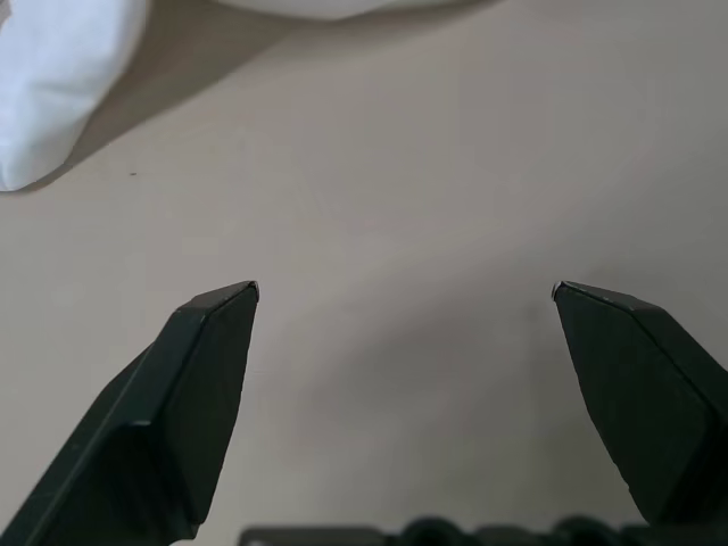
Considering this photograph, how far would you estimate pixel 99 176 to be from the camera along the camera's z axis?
188mm

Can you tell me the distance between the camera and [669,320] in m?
0.07

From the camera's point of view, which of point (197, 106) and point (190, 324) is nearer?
point (190, 324)

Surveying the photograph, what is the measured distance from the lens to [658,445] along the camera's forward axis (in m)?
0.07

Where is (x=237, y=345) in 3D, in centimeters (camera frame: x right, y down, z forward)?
(-2.4, 1.4, 8.7)

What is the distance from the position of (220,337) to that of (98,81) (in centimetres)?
15.5

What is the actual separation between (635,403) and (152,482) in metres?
0.08

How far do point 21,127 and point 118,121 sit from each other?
3.6cm

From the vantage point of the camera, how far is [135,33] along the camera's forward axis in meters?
0.17

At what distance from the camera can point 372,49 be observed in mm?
161

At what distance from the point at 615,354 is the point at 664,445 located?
0.02m

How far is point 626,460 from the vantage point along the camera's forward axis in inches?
2.97

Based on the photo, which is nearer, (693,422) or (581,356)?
(693,422)

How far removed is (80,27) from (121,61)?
3.0 centimetres

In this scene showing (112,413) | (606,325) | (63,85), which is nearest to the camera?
(112,413)

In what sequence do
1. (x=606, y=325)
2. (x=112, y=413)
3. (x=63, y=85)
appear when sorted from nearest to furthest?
(x=112, y=413) < (x=606, y=325) < (x=63, y=85)

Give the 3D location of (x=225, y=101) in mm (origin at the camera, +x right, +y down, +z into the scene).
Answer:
(-55, -69, 178)

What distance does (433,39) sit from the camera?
0.507 ft

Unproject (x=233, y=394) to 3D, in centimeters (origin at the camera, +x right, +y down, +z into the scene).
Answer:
(-2.4, 2.2, 8.3)

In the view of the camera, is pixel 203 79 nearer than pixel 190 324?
No

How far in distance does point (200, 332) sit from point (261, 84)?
134 mm

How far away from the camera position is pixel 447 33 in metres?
0.15

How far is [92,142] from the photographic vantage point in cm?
19.4
